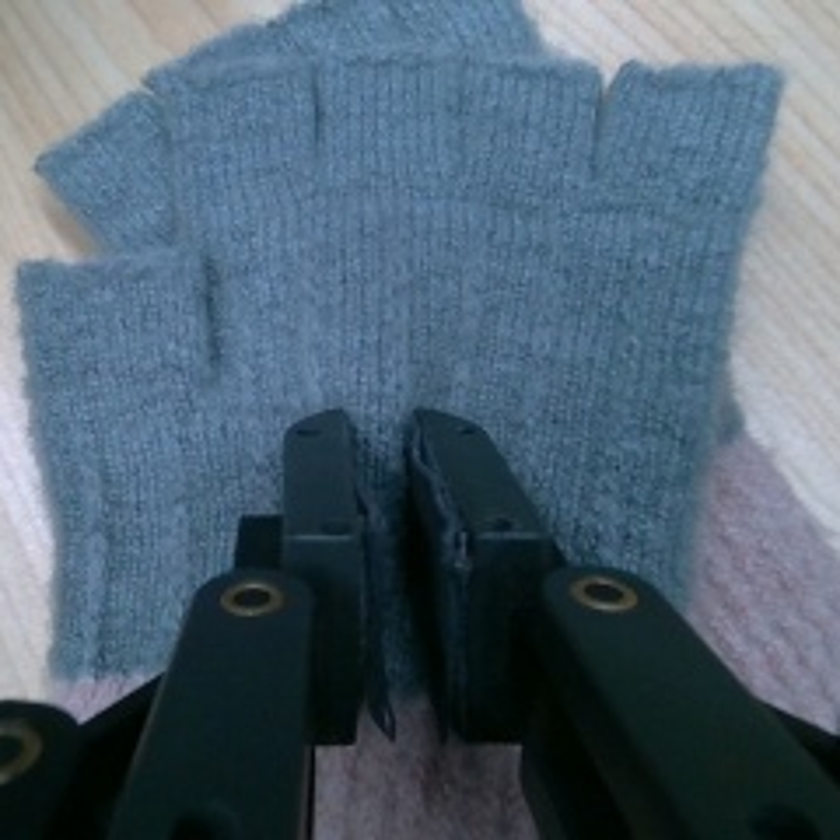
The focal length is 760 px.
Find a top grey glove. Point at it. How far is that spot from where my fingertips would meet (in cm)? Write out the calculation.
Where the fingertips would meet: at (373, 464), depth ≈ 11.2 cm
Top grey glove: at (397, 278), depth ≈ 10.8 cm
Ahead = object depth − fingertip depth = 10.8 − 11.2 = -0.4 cm
Right of the fingertips ≈ 0.3 cm
Down from the fingertips ≈ -2.6 cm
Total distance = √(ahead² + right² + down²) = √((-0.4)² + 0.3² + (-2.6)²) = 2.6 cm
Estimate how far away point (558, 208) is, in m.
0.111
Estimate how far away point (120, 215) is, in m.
0.124
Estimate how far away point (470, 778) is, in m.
0.114
